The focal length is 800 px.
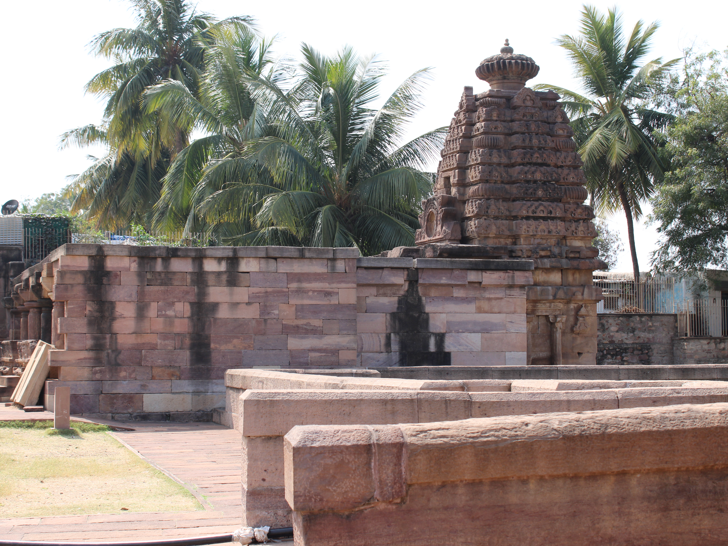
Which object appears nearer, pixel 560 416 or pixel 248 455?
pixel 560 416

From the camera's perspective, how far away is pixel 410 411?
4.58 meters

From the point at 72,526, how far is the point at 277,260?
703 cm

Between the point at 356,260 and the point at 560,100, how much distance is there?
1931 centimetres

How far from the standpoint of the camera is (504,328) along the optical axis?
43.5 ft

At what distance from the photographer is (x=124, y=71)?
30.1 metres

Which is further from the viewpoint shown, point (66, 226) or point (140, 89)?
point (140, 89)

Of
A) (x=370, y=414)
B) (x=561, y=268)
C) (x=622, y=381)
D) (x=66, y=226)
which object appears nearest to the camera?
(x=370, y=414)

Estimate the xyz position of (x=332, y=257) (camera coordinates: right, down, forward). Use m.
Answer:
(-0.47, -0.23, 11.98)

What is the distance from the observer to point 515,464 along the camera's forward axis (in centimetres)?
315

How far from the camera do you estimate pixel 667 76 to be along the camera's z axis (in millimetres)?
26348

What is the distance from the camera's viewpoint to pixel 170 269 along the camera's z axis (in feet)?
37.1

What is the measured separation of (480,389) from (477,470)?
8.76 ft

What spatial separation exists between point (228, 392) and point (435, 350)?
164 inches

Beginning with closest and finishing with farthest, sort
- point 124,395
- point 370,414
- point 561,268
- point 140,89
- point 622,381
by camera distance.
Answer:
point 370,414 → point 622,381 → point 124,395 → point 561,268 → point 140,89

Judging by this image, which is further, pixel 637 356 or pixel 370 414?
pixel 637 356

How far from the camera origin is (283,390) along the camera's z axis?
499cm

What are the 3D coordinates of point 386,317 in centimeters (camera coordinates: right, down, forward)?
(35, 70, 1265)

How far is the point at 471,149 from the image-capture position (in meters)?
16.8

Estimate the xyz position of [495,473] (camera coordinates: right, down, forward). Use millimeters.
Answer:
(510, 782, 3137)

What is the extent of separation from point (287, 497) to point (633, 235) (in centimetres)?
2749

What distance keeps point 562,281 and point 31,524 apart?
12486 mm

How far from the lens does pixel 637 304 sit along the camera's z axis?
24801 mm
